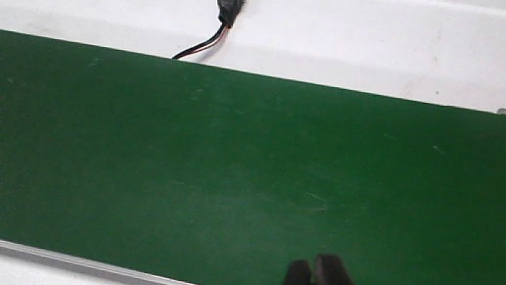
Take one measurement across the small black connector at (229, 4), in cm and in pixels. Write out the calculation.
True size ≈ 2.2 cm
Edge pixels: (217, 0), (240, 9)
Apparent size = sqrt((240 - 217)^2 + (9 - 0)^2) = 25 px
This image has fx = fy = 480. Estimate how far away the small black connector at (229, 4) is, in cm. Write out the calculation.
Distance = focal length * true size / apparent size = 480 * 2.2 / 25 = 42.2 cm
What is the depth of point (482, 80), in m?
0.406
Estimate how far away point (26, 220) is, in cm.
29.6
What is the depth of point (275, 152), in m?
0.308
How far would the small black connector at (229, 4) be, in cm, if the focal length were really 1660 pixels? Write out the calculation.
Distance = focal length * true size / apparent size = 1660 * 2.2 / 25 = 146.1 cm
